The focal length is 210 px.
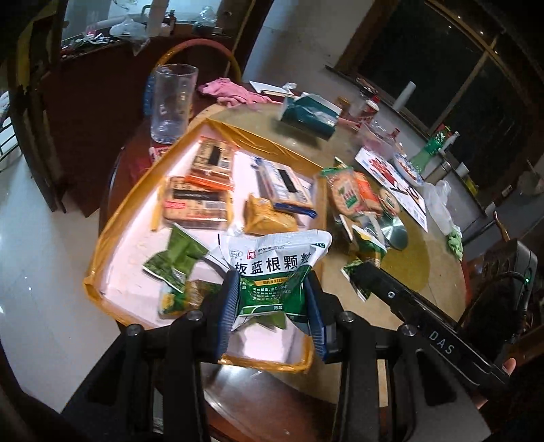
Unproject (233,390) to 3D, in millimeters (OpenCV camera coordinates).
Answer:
(-41, 185, 177)

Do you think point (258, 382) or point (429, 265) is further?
point (429, 265)

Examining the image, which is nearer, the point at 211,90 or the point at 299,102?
the point at 299,102

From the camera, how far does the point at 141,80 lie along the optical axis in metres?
0.744

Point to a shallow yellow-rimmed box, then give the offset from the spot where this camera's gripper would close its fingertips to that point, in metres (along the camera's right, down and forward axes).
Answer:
(97, 258), offset (-0.157, -0.004, 0.010)

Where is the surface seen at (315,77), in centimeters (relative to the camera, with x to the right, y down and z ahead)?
(37.2, -120.3, 137.7)

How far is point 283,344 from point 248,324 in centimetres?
4.5

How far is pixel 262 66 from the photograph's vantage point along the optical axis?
58.99 inches

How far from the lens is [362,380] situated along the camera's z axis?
44 mm

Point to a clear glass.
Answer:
(171, 101)

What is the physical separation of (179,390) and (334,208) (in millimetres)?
323

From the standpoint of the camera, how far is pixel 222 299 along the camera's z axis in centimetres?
8.6

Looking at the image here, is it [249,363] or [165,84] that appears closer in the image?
[249,363]

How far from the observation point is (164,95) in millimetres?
276

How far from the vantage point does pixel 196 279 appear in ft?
0.641

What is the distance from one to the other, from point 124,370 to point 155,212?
21.2 cm

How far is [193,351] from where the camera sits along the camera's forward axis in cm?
5.8

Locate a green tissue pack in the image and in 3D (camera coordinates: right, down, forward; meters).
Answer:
[306, 115], at (0.089, -0.268, 0.459)

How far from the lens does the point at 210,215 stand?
0.236m

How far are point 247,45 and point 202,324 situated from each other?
1.893 meters
